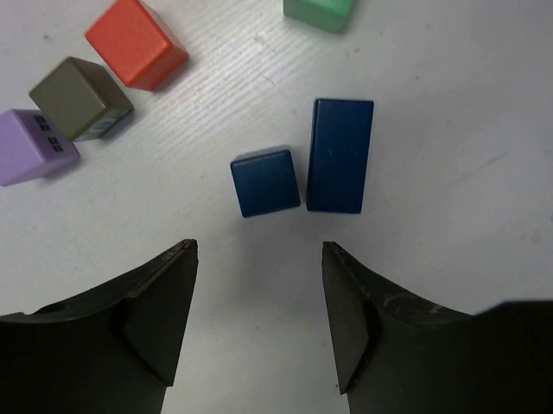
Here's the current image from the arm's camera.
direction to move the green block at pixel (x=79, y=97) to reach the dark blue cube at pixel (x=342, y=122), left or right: right
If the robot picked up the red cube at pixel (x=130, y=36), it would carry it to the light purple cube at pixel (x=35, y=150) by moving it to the left in the frame.
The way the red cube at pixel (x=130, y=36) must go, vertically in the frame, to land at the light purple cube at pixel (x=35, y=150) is down.
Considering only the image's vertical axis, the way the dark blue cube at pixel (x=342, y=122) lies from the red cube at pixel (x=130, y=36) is down.
